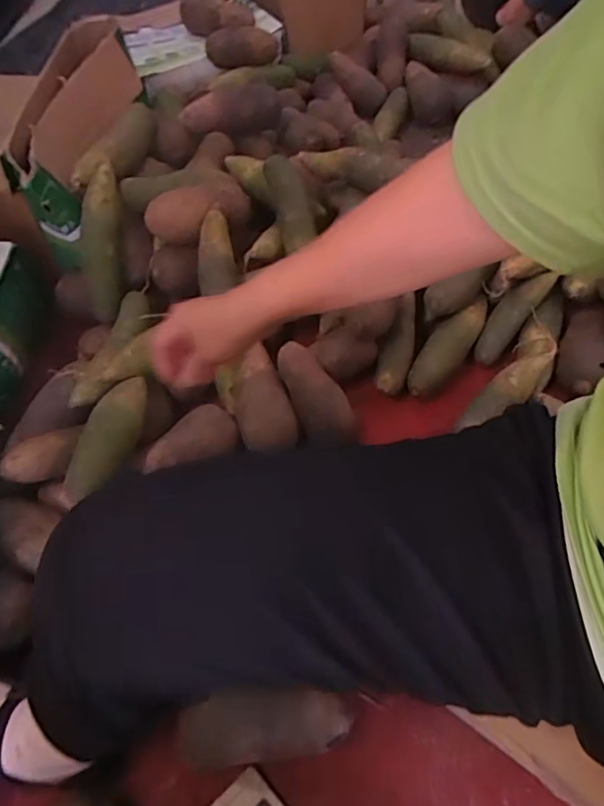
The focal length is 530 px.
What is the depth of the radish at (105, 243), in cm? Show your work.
Opposite edges: (103, 163), (105, 324)
Physical size ≈ 23.6 cm
Apparent size = √((105 - 103)² + (324 - 163)²) = 161 px
Distance = focal length · physical size / apparent size = 530 · 23.6 / 161 = 77.7 cm
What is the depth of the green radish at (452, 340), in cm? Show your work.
Opposite edges: (480, 296), (421, 397)
Physical size ≈ 17.0 cm
Apparent size = √((480 - 421)² + (397 - 296)²) = 117 px
Distance = focal length · physical size / apparent size = 530 · 17.0 / 117 = 77.0 cm
